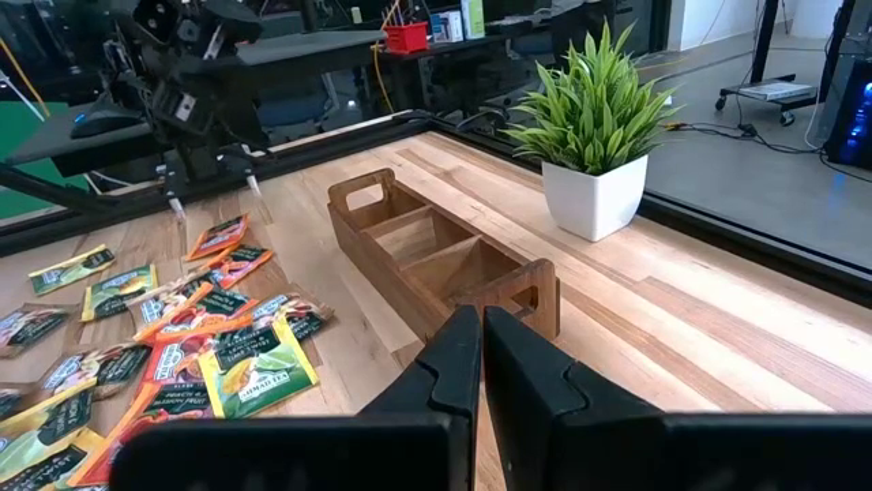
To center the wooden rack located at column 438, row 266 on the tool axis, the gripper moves 16 mm to the left and 78 mm down.
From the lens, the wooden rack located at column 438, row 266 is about 338 mm away.
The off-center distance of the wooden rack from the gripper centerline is 16 mm to the left.
